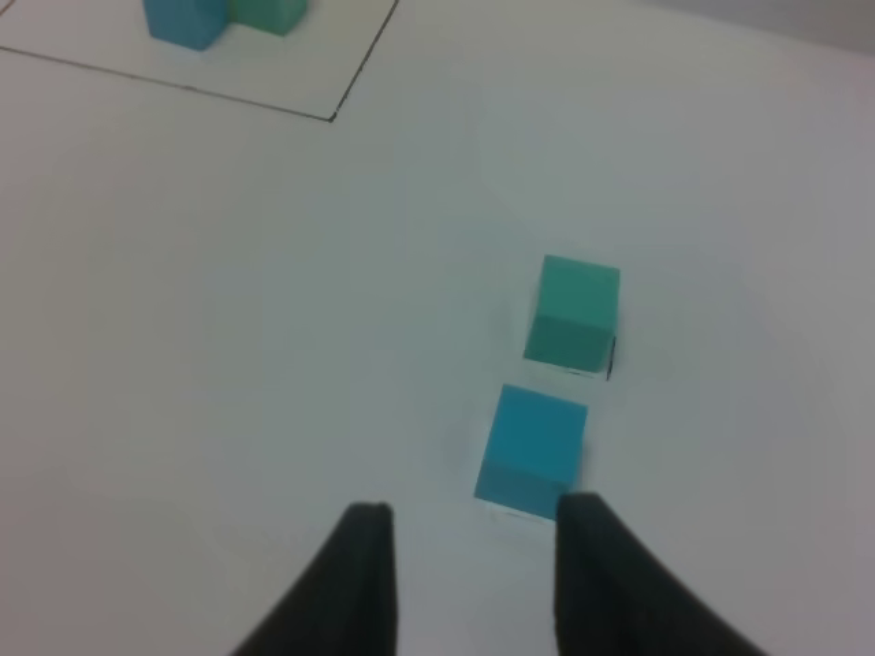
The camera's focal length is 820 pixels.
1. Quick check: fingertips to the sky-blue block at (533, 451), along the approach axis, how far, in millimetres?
208 mm
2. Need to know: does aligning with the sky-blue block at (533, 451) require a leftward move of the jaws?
no
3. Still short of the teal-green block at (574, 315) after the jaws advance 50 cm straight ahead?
no
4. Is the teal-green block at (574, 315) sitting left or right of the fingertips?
right
